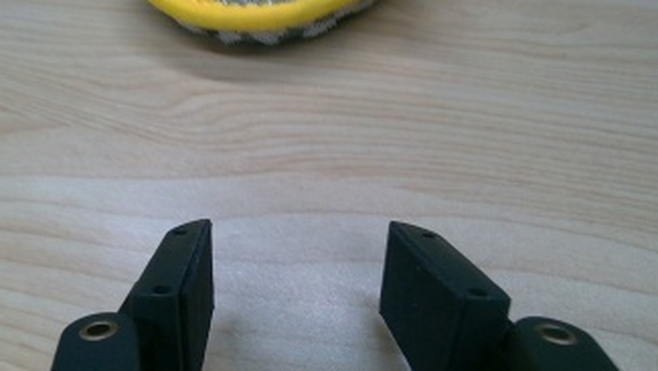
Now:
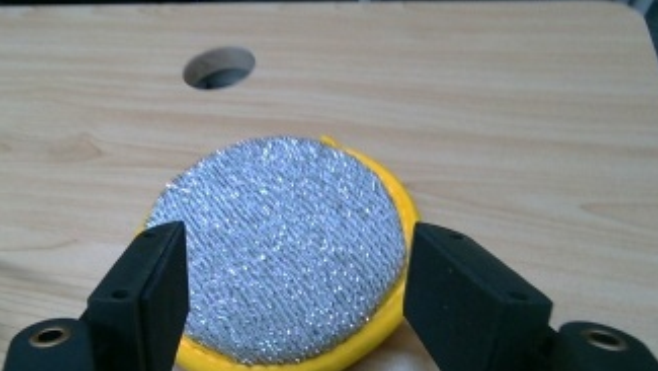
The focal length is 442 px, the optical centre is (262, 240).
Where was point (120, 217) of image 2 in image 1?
out of view
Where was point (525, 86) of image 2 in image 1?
out of view
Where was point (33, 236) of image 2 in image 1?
out of view
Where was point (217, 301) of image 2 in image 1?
out of view
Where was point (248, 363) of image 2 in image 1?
[241, 0]
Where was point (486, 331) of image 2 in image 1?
on the gripper
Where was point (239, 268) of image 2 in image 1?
out of view
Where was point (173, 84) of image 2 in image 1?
out of view
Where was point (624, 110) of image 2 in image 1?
out of view
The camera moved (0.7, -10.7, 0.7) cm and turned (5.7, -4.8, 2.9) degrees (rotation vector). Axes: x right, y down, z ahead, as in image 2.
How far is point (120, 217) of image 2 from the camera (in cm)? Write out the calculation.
In image 1: out of view, so can't triangulate
Estimated depth ≈ 22.8 cm
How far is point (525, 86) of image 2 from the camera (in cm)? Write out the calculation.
In image 1: out of view, so can't triangulate
Estimated depth ≈ 24.0 cm
